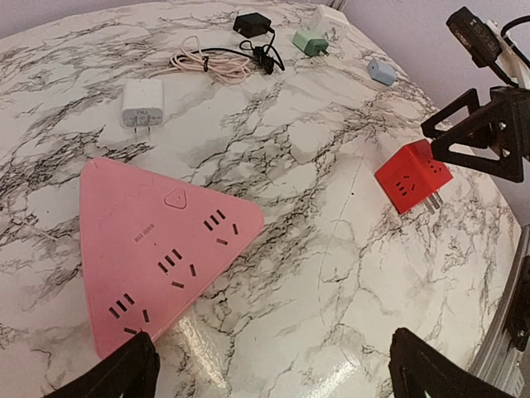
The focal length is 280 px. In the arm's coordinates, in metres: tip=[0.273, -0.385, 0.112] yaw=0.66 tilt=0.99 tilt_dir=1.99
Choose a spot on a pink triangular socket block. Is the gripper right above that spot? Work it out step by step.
Pink triangular socket block: at (161, 235)
Spot straight below the gripper: (224, 349)
Gap right in the picture ≈ -0.051 m
Gap up in the picture ≈ 0.067 m
Picture right, in the arm's axes = (cos(yaw), sin(yaw)) = (cos(0.66), sin(0.66)) = (0.790, 0.613)
Picture up, in the arm's axes = (-sin(yaw), cos(yaw)) = (-0.613, 0.790)
Move = gap right × picture right + gap up × picture up = -0.051 × (0.790, 0.613) + 0.067 × (-0.613, 0.790) = (-0.081, 0.022) m
Goal = tip + move = (0.273, -0.385) + (-0.081, 0.022) = (0.192, -0.363) m
Length of the move = √((-0.081)² + 0.022²) = 0.084 m
Lined up (within 0.02 m)? 0.084 ≥ 0.02, so no
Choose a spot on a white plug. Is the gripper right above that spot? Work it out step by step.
White plug: at (142, 104)
Spot straight below the gripper: (224, 349)
Gap right in the picture ≈ -0.093 m
Gap up in the picture ≈ 0.191 m
Picture right, in the arm's axes = (cos(yaw), sin(yaw)) = (cos(0.66), sin(0.66)) = (0.790, 0.613)
Picture up, in the arm's axes = (-sin(yaw), cos(yaw)) = (-0.613, 0.790)
Move = gap right × picture right + gap up × picture up = -0.093 × (0.790, 0.613) + 0.191 × (-0.613, 0.790) = (-0.191, 0.094) m
Goal = tip + move = (0.273, -0.385) + (-0.191, 0.094) = (0.082, -0.291) m
Length of the move = √((-0.191)² + 0.094²) = 0.213 m
Lined up (within 0.02 m)? 0.213 ≥ 0.02, so no
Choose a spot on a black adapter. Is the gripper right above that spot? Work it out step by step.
Black adapter: at (251, 25)
Spot straight below the gripper: (224, 349)
Gap right in the picture ≈ 0.001 m
Gap up in the picture ≈ 0.412 m
Picture right, in the arm's axes = (cos(yaw), sin(yaw)) = (cos(0.66), sin(0.66)) = (0.790, 0.613)
Picture up, in the arm's axes = (-sin(yaw), cos(yaw)) = (-0.613, 0.790)
Move = gap right × picture right + gap up × picture up = 0.001 × (0.790, 0.613) + 0.412 × (-0.613, 0.790) = (-0.252, 0.326) m
Goal = tip + move = (0.273, -0.385) + (-0.252, 0.326) = (0.021, -0.059) m
Length of the move = √((-0.252)² + 0.326²) = 0.412 m
Lined up (within 0.02 m)? 0.412 ≥ 0.02, so no
